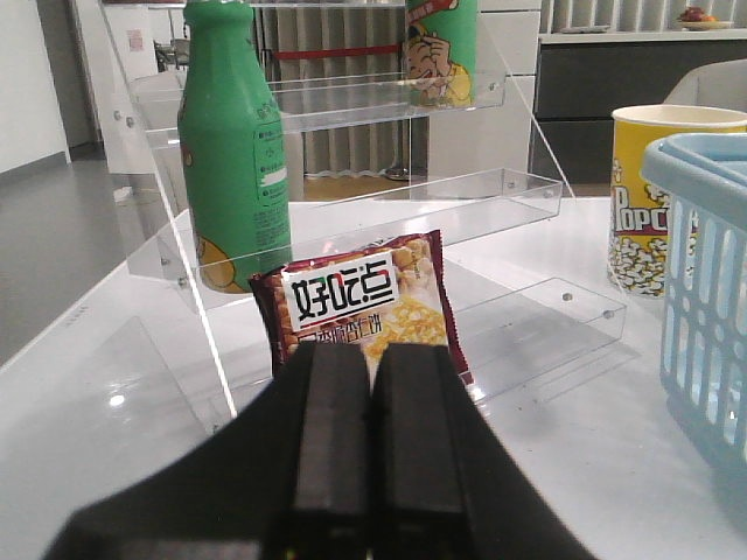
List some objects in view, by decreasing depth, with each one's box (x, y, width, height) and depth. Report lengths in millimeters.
yellow popcorn bucket: [608, 105, 139, 193], 570 mm
green bottle: [406, 0, 73, 106], 516 mm
brown snack packet: [250, 230, 223, 154], 380 mm
light blue plastic basket: [642, 133, 105, 334], 362 mm
green bottle: [177, 0, 114, 293], 350 mm

